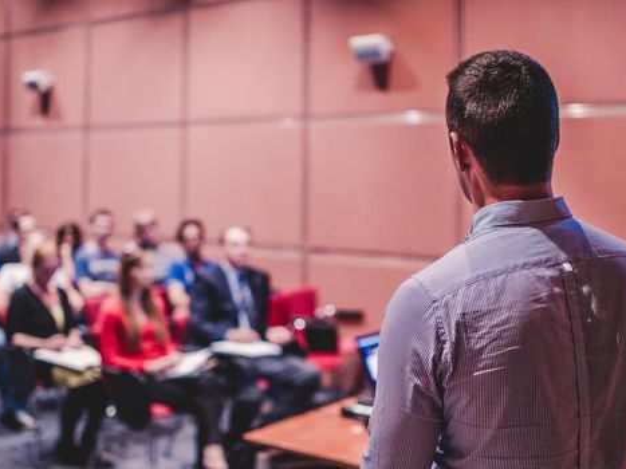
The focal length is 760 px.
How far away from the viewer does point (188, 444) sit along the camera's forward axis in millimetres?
5297

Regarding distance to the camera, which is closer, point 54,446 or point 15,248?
point 54,446

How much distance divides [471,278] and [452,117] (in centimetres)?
25

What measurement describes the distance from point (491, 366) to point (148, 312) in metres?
4.05

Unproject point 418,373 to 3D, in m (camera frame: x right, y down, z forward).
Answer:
(0.16, 0.20, 1.13)

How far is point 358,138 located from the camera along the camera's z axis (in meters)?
6.18

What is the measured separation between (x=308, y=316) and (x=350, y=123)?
1.60m

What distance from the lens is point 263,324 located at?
218 inches

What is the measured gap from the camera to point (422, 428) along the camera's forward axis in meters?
1.13

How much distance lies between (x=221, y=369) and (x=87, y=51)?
15.2 ft

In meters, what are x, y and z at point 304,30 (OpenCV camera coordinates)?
(-0.07, -1.73, 6.48)

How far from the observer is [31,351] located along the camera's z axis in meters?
4.86

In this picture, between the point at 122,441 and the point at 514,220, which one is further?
the point at 122,441

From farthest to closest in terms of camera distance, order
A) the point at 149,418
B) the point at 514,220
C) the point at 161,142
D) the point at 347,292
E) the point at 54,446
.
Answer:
the point at 161,142 → the point at 347,292 → the point at 54,446 → the point at 149,418 → the point at 514,220

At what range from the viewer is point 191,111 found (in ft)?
23.6

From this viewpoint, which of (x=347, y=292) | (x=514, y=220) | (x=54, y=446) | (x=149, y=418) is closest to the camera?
(x=514, y=220)

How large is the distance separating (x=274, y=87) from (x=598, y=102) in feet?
9.00

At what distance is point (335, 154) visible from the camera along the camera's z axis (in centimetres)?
632

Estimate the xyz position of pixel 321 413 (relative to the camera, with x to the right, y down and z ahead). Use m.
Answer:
(0.04, 0.84, 3.58)

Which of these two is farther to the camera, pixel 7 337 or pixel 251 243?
pixel 251 243

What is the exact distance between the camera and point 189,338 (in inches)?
207

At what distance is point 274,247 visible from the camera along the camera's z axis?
6.69m

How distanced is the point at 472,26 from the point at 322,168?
65.1 inches
